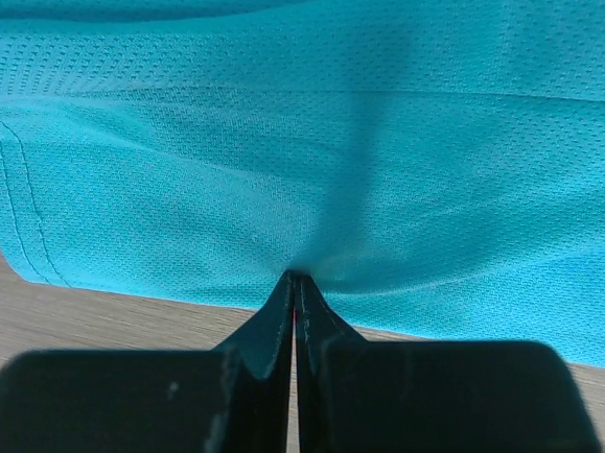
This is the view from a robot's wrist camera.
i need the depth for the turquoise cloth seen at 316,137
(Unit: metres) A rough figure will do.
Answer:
0.11 m
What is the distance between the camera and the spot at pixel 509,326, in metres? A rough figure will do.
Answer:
0.14 m
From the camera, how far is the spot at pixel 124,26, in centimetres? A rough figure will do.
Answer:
10 cm
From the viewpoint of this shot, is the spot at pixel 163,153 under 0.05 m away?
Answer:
no
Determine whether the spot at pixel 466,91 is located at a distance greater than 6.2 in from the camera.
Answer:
no
